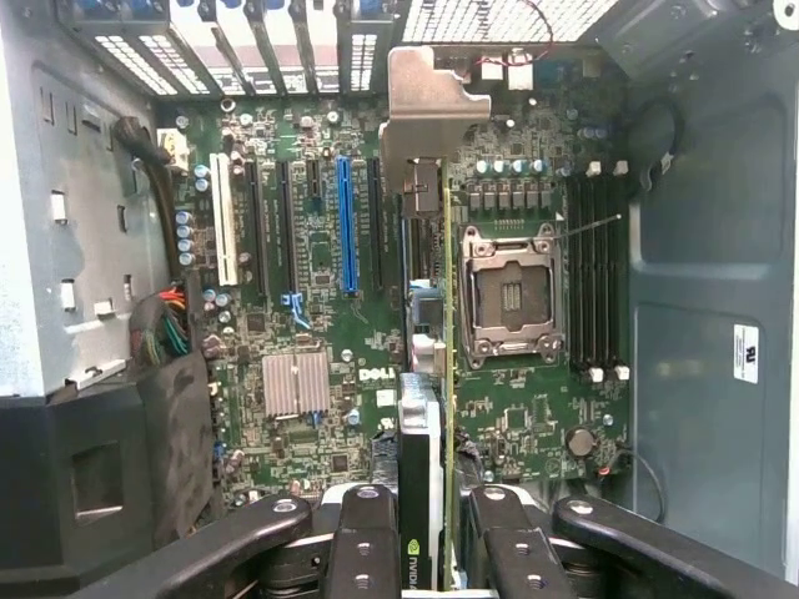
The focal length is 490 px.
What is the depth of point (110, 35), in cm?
23.0
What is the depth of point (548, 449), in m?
0.37
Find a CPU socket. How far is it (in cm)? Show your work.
Location: (512, 298)
Endpoints: (509, 238), (513, 354)
Size in pixels = sqrt((513 - 509)**2 + (354 - 238)**2) = 116 px
Real size ~ 8.4 cm
Distance = focal length * real size / size in pixels = 490 * 8.4 / 116 = 35.5 cm
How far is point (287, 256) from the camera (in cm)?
33.6
